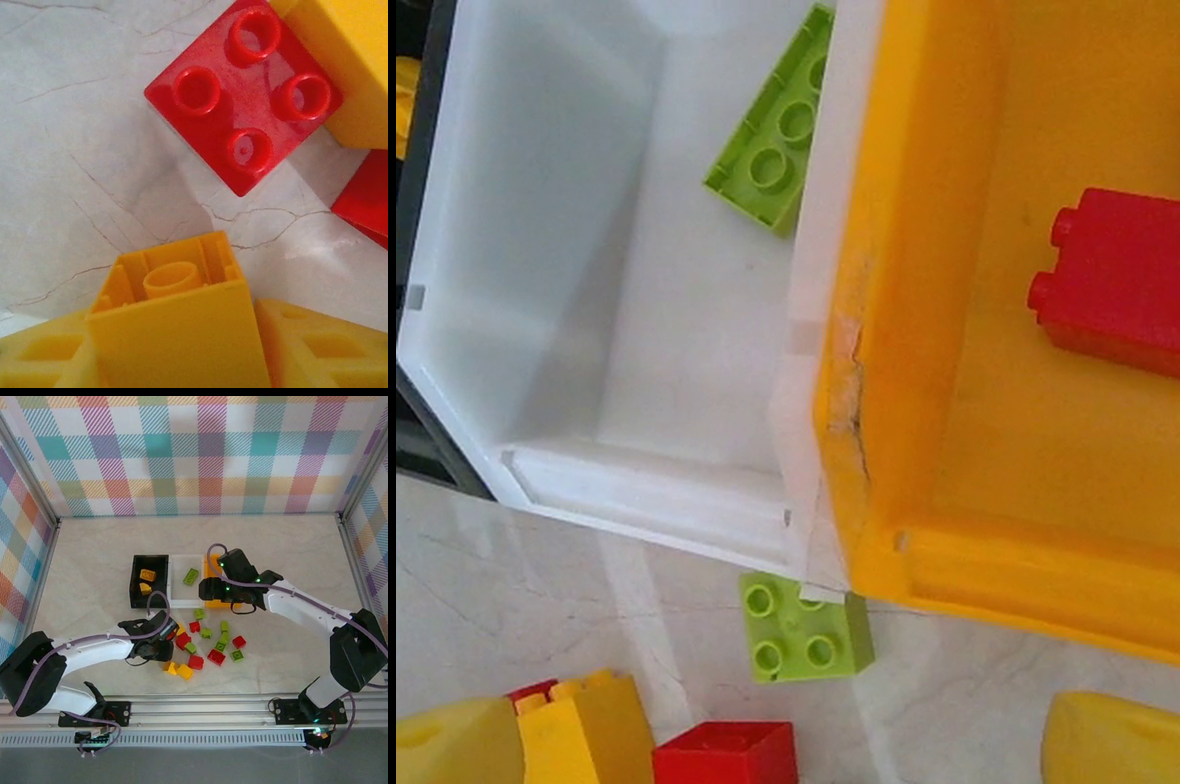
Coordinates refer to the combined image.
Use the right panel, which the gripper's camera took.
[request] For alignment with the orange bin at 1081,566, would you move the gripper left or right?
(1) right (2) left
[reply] 1
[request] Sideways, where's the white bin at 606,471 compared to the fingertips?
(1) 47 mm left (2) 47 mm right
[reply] 1
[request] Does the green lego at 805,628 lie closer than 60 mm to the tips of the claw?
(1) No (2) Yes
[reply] 1
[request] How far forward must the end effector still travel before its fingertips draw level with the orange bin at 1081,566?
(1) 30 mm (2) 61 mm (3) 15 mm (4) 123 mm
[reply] 2
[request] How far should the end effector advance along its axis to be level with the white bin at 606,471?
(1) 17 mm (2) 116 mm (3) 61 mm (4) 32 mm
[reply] 2
